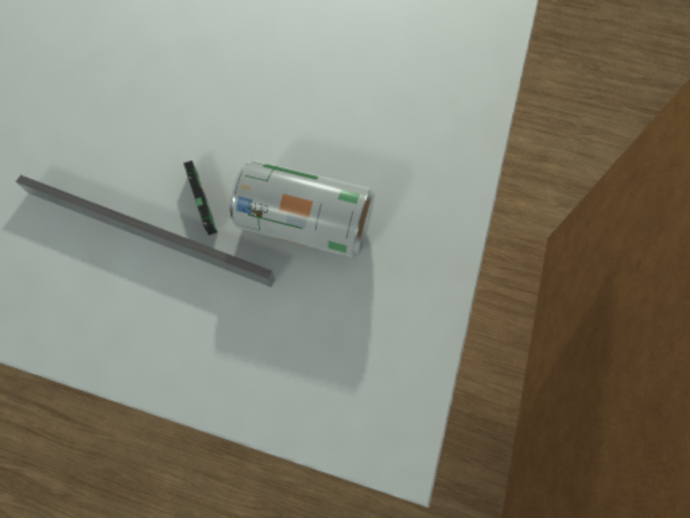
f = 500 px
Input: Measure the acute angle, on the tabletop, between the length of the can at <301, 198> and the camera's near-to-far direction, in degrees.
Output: about 75 deg
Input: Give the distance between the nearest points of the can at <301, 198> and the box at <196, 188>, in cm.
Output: about 2.1 cm
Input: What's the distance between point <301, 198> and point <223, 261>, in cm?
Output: about 9.4 cm
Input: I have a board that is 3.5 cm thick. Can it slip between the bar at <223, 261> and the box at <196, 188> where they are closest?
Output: no
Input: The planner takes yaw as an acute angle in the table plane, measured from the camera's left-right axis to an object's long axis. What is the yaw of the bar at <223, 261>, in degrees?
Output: about 22 deg
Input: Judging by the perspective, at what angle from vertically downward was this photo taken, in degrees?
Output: about 23 deg
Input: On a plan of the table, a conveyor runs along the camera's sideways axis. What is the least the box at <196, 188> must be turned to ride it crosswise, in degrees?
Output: about 23 deg
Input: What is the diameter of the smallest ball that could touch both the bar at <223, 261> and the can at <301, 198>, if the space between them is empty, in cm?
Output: about 2.7 cm
